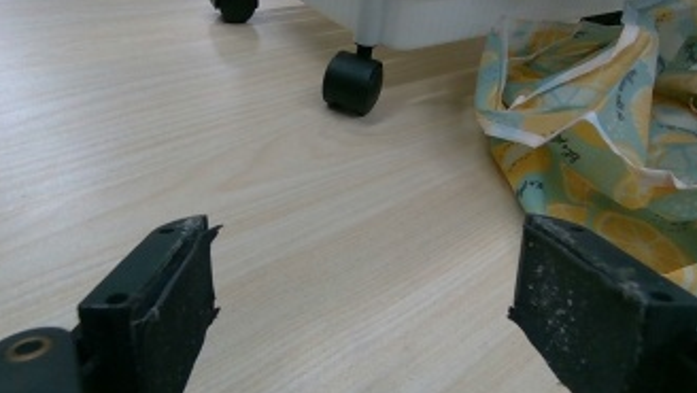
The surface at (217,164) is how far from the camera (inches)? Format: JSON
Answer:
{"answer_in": 9.4}
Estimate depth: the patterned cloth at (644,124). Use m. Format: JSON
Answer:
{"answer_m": 0.222}
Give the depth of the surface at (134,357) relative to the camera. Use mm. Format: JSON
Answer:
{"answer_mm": 63}
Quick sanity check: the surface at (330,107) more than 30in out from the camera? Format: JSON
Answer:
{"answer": false}
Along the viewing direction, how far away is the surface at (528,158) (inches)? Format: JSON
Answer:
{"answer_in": 9.8}
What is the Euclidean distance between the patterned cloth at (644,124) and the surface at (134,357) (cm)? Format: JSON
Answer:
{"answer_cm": 23.9}
